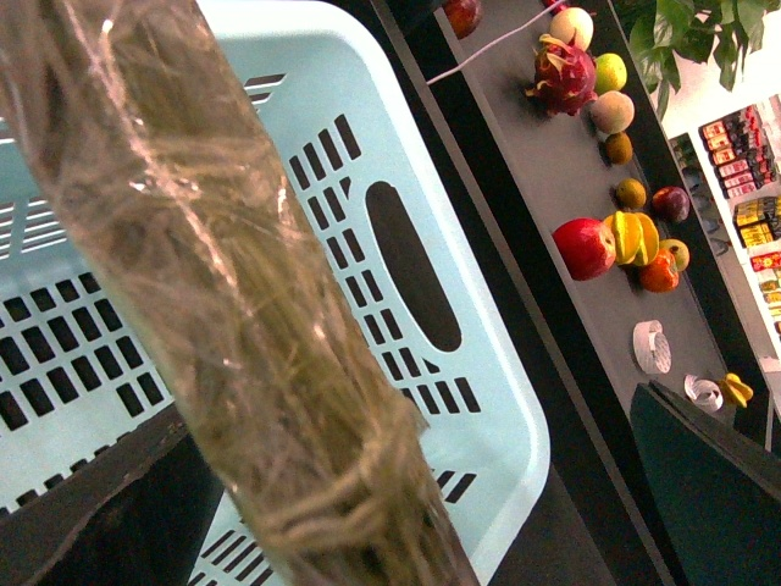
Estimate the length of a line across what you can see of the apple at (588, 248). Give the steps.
Actual span ≈ 9.3 cm
Opposite edges: (575, 220), (600, 274)
Apparent span = √((600 - 575)² + (274 - 220)²) = 60 px
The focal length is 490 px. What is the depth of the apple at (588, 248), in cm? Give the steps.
Distance from the camera = focal length × actual span / apparent span = 490 × 9.3 / 60 = 76.0 cm
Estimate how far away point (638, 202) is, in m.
1.030
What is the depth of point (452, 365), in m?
0.302
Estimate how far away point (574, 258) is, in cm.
74.5
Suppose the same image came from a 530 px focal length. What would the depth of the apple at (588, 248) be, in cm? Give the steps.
Distance from the camera = focal length × actual span / apparent span = 530 × 9.3 / 60 = 82.2 cm
